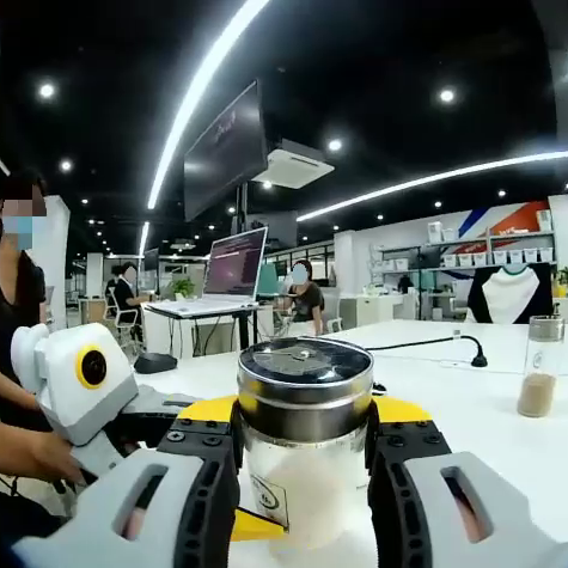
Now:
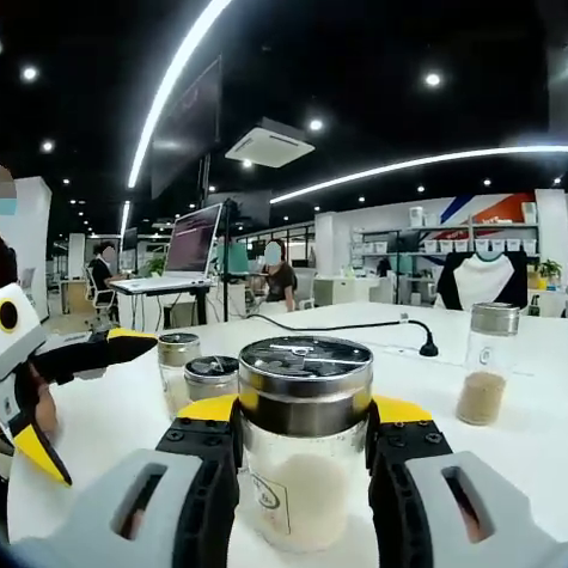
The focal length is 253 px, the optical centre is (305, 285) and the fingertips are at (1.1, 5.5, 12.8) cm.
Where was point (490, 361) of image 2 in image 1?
[542, 364]
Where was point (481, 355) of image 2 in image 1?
[534, 360]
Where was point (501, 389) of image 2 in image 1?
[552, 387]
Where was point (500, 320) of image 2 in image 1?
[553, 329]
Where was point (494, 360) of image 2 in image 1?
[545, 363]
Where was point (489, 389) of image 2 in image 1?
[545, 387]
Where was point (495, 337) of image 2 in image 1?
[547, 344]
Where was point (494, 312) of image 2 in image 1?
[548, 323]
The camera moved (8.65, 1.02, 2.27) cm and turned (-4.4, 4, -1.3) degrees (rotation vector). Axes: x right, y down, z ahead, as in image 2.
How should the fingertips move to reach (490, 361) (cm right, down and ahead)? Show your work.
In image 1: (542, 364)
Lens distortion: too large to triangulate
Depth by eye ≈ 18.0 cm
Right of the camera ≈ 17.2 cm
Down from the camera ≈ 7.1 cm
Offset = (right, down, depth) - fingertips = (17.2, 7.1, 18.0) - (1.1, 5.5, 12.8) = (16.1, 1.6, 5.2) cm
If I closed now, would that point be between the fingertips? no
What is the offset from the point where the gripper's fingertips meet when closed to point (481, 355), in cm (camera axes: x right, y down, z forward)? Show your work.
In image 1: (534, 360)
Lens distortion: too large to triangulate
Depth by eye ≈ 18.9 cm
Right of the camera ≈ 16.6 cm
Down from the camera ≈ 6.6 cm
Offset = (right, down, depth) - fingertips = (16.6, 6.6, 18.9) - (1.1, 5.5, 12.8) = (15.5, 1.1, 6.1) cm
If I closed now, would that point be between the fingertips? no
